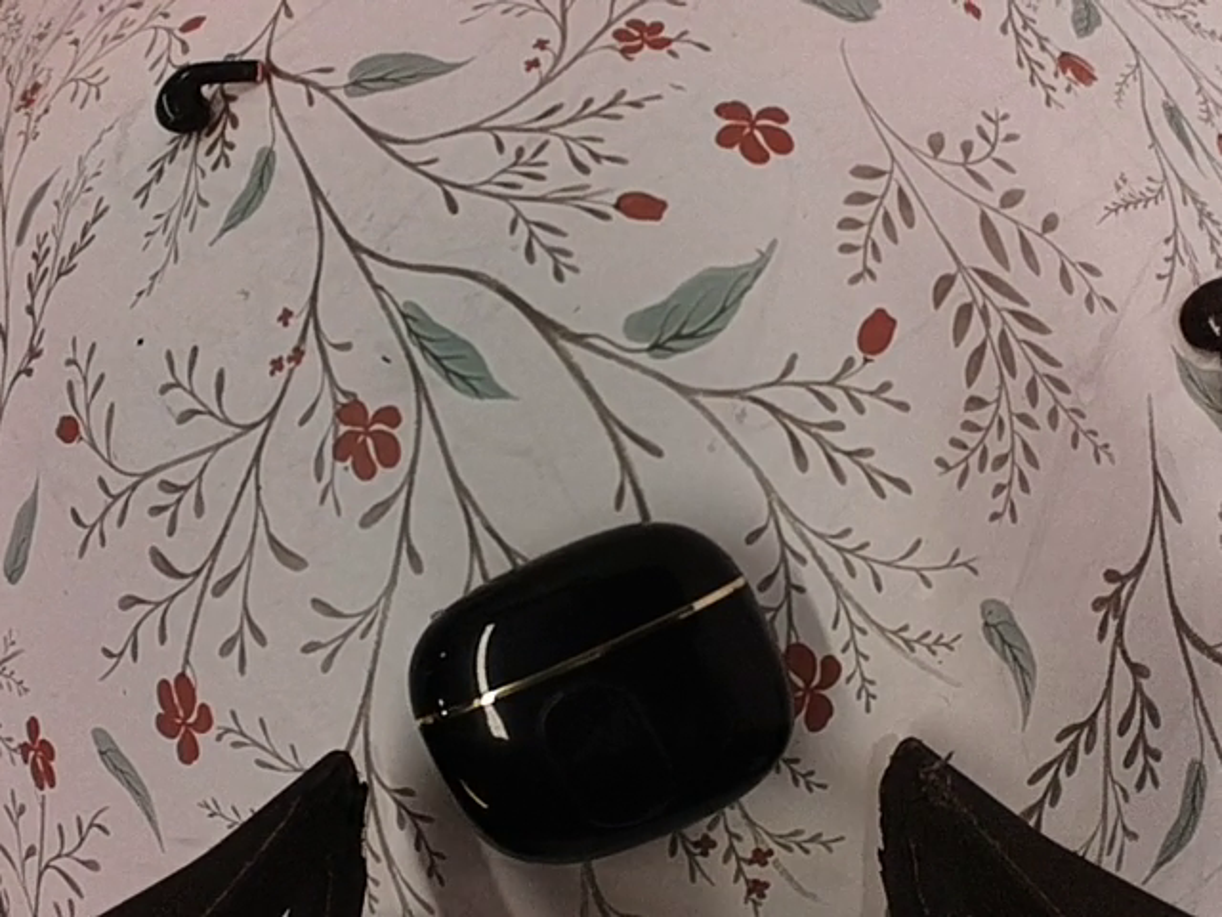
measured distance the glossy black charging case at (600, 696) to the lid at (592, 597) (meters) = 0.013
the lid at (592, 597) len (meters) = 0.047
